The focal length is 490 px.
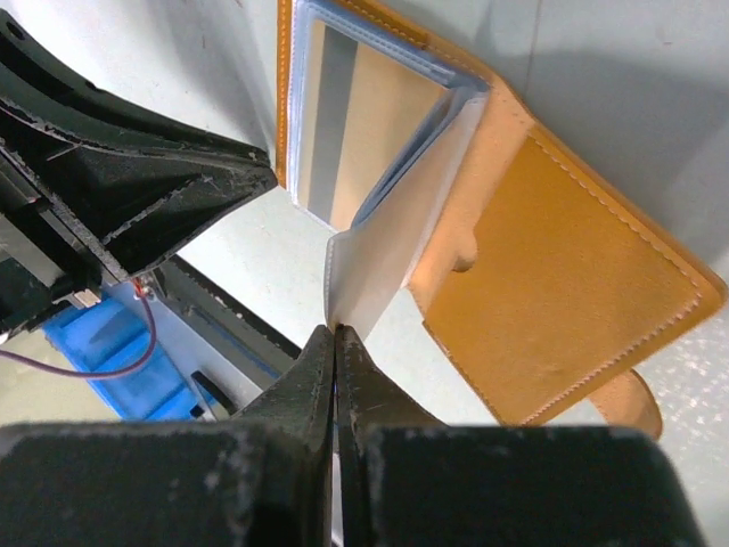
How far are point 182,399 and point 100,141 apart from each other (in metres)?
0.75

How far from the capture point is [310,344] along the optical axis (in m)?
0.12

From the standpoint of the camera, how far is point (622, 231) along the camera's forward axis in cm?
13.2

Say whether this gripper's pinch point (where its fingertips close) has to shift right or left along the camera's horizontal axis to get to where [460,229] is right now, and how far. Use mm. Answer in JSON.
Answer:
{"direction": "right", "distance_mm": 41}

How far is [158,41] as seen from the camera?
0.780 feet

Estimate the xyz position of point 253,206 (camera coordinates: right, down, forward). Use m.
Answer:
(-0.064, -0.038, 0.276)

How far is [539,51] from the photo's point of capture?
4.91 inches

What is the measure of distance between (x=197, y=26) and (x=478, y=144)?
14.3 centimetres

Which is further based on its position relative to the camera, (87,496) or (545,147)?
(545,147)

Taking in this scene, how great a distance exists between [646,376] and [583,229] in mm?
62

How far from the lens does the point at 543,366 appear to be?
0.17 meters

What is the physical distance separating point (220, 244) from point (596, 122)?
0.898 ft

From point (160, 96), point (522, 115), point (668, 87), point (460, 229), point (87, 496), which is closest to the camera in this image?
point (87, 496)

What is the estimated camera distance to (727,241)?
123 millimetres

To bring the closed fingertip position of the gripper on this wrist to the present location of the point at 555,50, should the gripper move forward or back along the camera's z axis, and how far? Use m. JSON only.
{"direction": "back", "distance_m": 0.027}

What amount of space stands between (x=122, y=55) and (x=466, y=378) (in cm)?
25.6

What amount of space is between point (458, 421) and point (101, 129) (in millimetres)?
219

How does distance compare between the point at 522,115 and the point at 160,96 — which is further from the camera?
the point at 160,96

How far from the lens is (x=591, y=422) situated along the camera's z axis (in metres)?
0.20

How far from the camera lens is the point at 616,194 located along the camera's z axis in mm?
131

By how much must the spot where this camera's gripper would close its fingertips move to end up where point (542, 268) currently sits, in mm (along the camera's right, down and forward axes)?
(63, -19, 4)

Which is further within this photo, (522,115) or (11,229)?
(11,229)

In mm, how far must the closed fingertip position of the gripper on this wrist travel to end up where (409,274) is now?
51

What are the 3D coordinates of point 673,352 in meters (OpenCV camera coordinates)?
(0.093, 0.024, 0.152)

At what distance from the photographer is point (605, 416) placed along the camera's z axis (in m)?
0.19

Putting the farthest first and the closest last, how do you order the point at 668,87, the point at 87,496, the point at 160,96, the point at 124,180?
the point at 160,96
the point at 124,180
the point at 668,87
the point at 87,496

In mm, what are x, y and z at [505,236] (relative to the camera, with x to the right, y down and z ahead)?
(44, -12, 157)
